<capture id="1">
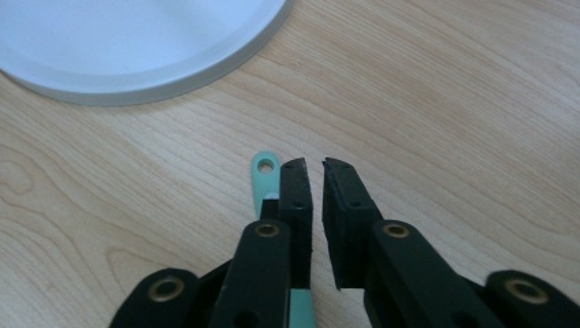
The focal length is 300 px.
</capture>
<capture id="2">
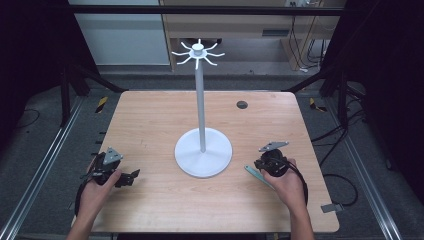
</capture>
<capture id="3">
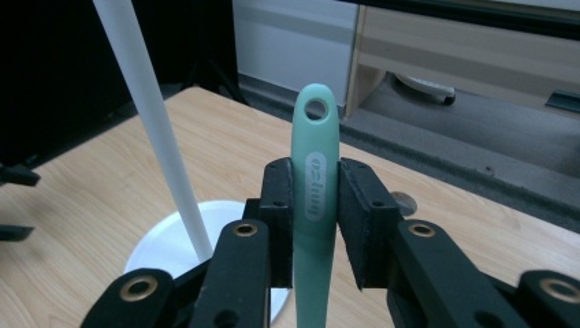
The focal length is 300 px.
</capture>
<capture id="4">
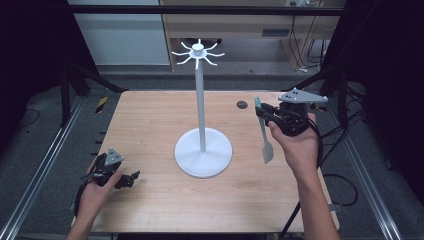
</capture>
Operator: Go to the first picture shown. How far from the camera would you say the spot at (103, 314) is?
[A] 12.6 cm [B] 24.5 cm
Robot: A
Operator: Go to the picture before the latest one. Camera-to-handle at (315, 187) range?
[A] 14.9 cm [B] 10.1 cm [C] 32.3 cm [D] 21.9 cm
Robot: B
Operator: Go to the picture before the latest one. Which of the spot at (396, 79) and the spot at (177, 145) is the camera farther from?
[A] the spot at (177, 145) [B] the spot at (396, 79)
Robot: B
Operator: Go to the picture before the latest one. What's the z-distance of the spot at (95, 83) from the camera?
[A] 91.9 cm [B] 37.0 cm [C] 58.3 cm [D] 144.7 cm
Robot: D
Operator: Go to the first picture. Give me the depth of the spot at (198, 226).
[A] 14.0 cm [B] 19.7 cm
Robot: A
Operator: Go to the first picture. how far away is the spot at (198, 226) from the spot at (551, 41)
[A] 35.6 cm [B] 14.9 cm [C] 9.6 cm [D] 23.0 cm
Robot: D
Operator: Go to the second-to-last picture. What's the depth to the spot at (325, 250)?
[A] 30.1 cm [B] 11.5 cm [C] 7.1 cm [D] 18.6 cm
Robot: B
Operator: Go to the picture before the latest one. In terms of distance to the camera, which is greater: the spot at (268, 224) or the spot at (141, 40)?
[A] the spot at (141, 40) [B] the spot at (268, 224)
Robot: A
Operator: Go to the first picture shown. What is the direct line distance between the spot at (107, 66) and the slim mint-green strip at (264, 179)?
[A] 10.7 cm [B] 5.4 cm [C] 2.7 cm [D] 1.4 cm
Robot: A
